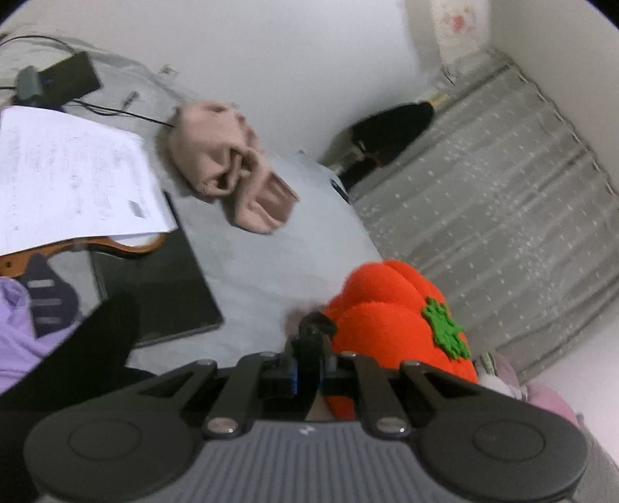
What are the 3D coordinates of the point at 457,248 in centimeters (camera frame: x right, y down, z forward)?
(122.7, -18.9, 212.0)

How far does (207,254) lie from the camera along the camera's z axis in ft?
1.48

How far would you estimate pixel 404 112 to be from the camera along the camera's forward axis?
2.04m

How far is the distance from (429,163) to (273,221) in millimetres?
2085

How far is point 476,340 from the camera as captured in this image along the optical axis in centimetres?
206.6

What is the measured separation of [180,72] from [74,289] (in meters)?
1.35

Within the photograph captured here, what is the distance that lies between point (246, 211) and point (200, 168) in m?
0.15

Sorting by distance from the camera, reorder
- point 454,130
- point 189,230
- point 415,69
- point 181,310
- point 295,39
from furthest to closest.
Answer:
point 454,130 → point 415,69 → point 295,39 → point 189,230 → point 181,310

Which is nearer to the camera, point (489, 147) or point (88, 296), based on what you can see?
point (88, 296)

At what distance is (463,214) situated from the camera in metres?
2.09

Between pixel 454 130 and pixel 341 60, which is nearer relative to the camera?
pixel 341 60

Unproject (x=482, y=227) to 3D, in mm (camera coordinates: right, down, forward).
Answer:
(1422, -360, 2011)

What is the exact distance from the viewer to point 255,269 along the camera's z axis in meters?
0.54

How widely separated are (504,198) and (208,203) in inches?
91.49

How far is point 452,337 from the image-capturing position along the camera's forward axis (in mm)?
446

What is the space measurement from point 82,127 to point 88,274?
0.23m

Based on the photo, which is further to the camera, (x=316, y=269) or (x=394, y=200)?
(x=394, y=200)

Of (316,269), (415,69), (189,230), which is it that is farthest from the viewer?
(415,69)

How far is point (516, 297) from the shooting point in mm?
1893

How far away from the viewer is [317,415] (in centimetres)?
43.3

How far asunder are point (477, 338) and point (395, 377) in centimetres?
247.3

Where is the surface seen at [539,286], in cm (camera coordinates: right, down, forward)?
(189.6, 11.6, 178.6)

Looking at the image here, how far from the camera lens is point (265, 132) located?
6.069 ft
